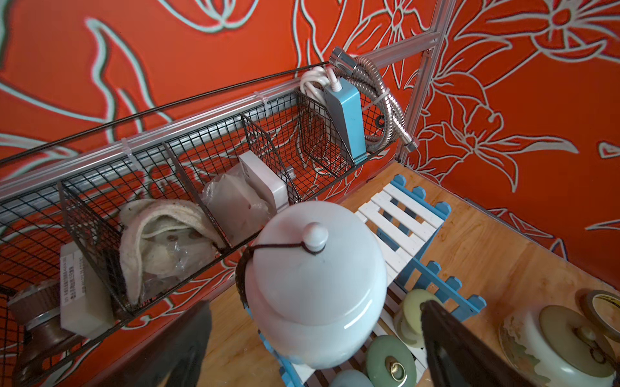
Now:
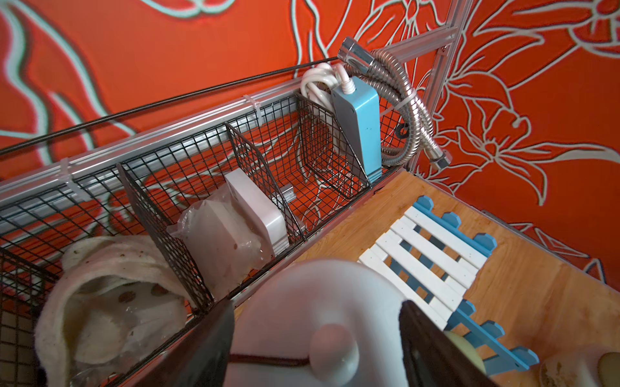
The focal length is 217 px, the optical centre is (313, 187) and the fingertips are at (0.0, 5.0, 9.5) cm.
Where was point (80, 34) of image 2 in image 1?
[140, 47]
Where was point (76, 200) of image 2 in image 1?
[132, 169]
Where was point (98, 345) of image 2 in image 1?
[159, 263]
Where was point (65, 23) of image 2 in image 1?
[131, 39]
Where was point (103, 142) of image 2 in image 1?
[149, 127]
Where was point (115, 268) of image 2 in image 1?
[170, 210]
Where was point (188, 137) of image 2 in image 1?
[212, 124]
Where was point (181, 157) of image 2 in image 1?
[206, 140]
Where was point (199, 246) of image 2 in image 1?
[220, 208]
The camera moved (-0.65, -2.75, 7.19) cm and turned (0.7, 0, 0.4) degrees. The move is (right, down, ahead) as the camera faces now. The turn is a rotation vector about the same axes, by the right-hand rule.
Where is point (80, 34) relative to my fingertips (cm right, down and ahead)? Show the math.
Same point in image 1: (140, 47)
Lens distortion: small
With the camera's turn undone = (140, 47) rotated by (-0.7, 0, -0.4) degrees = (140, 52)
Shift in x = 140 - 80 = 60 px
Pixels from centre = 140 - 313 = -173 px
Depth = (focal length × move right - pixels from centre × move ahead) / shift = (217 × (-0.65) - (-173) × 7.19) / 60 = (-141.05 - (-1243.87)) / 60 = 1102.82 / 60 = 18.4 cm
Right of the camera ≈ -19.8 cm
Down from the camera ≈ -12.2 cm
From the fingertips = (right, down, depth) - fingertips = (-19.8, -12.2, 18.4) - (0.0, 5.0, 9.5) = (-19.8, -17.2, 8.9) cm
Would closing now pinch that exact spot? no
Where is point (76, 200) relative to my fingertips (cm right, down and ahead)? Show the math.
Same point in image 1: (132, 169)
Lens distortion: small
With the camera's turn undone = (132, 169) rotated by (-0.7, 0, -0.4) degrees = (132, 173)
Shift in x = 132 - 76 = 56 px
Pixels from centre = 132 - 313 = -181 px
Depth = (focal length × move right - pixels from centre × move ahead) / shift = (217 × (-0.65) - (-181) × 7.19) / 56 = (-141.05 - (-1301.39)) / 56 = 1160.34 / 56 = 20.7 cm
Right of the camera = (x - centre x) × depth / focal length = (76 - 313) × 20.7 / 217 = -22.6 cm
Down from the camera = (y - centre y) × depth / focal length = (200 - 187) × 20.7 / 217 = 1.2 cm
From the fingertips = (right, down, depth) - fingertips = (-22.6, 1.2, 20.7) - (0.0, 5.0, 9.5) = (-22.6, -3.8, 11.2) cm
Would closing now pinch that exact spot? no
